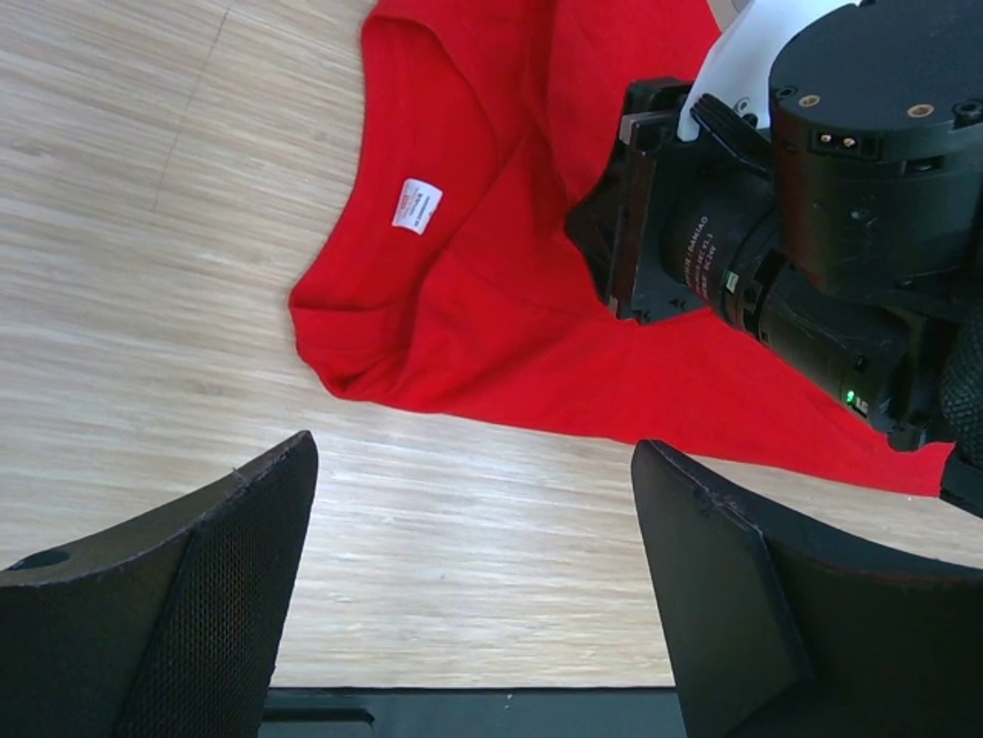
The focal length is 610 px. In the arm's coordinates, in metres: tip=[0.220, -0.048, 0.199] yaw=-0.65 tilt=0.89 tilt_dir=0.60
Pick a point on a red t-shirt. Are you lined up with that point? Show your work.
Red t-shirt: pixel (466, 314)
Going straight down, the gripper lands at: (360, 391)
Gap right in the image ≈ 0.058 m
Gap up in the image ≈ 0.041 m
Image right, in the arm's axes = (cos(yaw), sin(yaw)) = (cos(-0.65), sin(-0.65)) = (0.796, -0.605)
Image up, in the arm's axes = (-sin(yaw), cos(yaw)) = (0.605, 0.796)
Move = gap right × image right + gap up × image up = 0.058 × (0.796, -0.605) + 0.041 × (0.605, 0.796) = (0.071, -0.002) m
New position = tip + move = (0.220, -0.048) + (0.071, -0.002) = (0.291, -0.050) m
Length of the move = √(0.071² + (-0.002)²) = 0.071 m
Lined up (within 0.02 m)? 0.071 ≥ 0.02, so no
